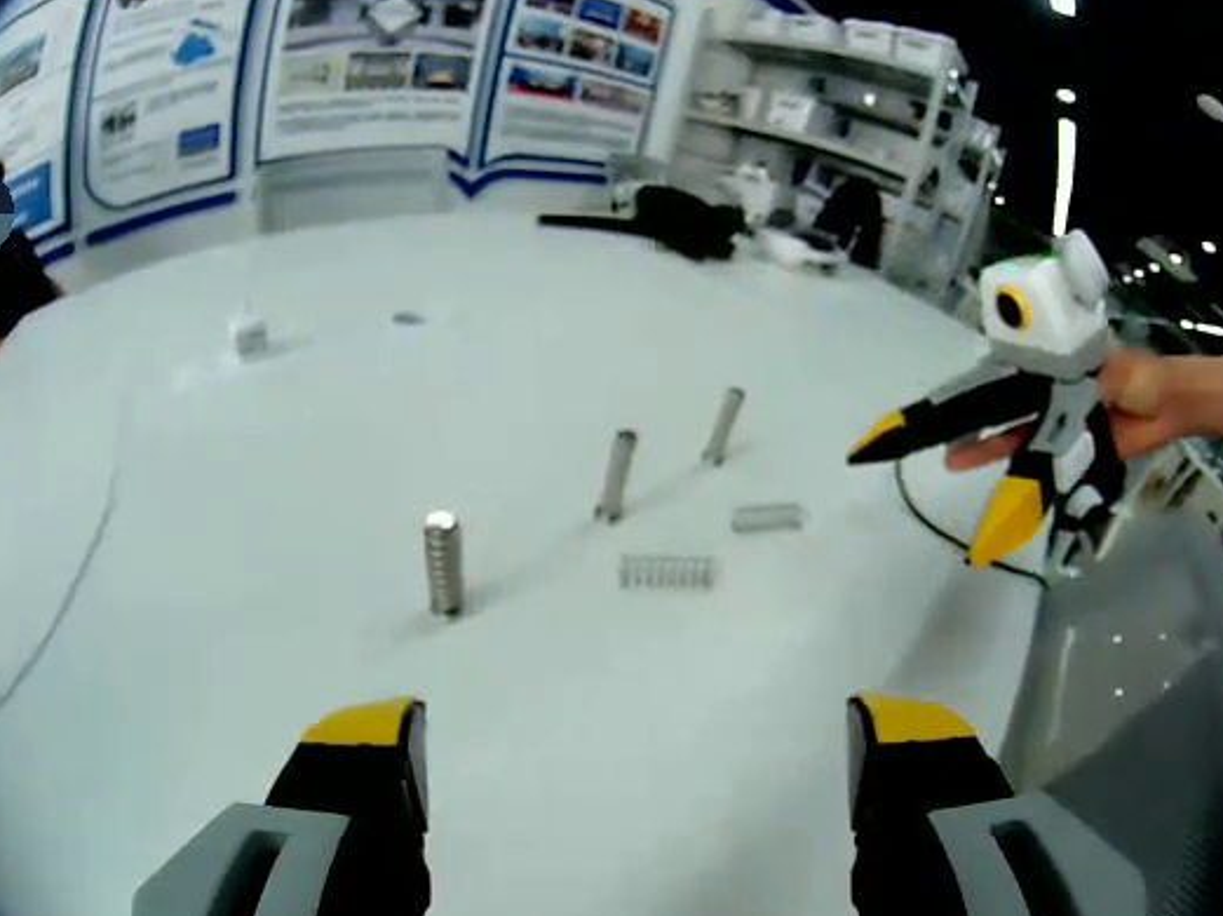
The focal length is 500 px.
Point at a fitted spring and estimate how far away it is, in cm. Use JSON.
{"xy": [644, 571], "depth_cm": 26.1}
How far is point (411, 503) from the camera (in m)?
0.265
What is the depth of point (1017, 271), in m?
0.194
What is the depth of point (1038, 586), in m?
0.315
